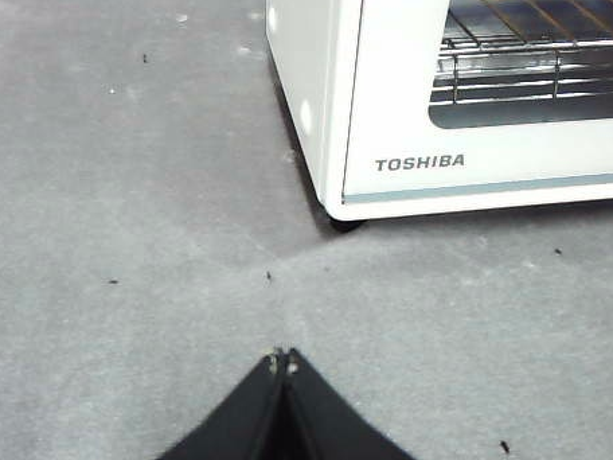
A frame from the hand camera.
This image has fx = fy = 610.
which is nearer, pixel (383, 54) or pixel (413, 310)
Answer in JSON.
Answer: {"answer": "pixel (383, 54)"}
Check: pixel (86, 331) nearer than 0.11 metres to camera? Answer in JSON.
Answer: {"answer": false}
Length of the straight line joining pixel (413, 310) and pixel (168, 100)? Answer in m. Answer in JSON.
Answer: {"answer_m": 0.235}
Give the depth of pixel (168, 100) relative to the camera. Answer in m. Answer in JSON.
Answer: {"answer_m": 0.417}
